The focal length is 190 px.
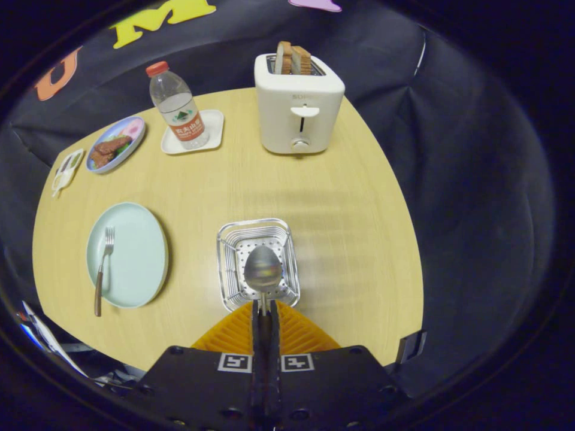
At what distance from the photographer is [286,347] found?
0.074 m

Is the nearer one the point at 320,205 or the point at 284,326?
the point at 284,326

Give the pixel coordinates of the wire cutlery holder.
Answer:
(231, 239)

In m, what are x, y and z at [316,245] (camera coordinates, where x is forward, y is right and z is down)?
(0.299, 0.046, 0.054)

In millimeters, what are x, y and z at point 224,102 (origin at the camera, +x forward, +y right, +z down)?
(399, -154, -340)

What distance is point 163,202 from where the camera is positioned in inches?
11.68

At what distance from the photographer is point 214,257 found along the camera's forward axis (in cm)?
27.5

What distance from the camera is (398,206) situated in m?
0.345

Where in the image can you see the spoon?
[263, 271]

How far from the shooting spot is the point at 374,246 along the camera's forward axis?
1.014 ft

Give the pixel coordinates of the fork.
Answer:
[103, 263]

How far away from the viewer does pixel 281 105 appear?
228 mm

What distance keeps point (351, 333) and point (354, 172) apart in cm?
33.8

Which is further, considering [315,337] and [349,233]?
[349,233]

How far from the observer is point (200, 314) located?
240 millimetres

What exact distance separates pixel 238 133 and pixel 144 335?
500 millimetres

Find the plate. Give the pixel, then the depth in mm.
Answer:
(139, 254), 252 mm

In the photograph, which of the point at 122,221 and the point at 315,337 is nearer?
the point at 315,337

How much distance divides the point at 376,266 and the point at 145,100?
88.5 cm

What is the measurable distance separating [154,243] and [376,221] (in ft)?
1.277

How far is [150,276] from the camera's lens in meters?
0.241
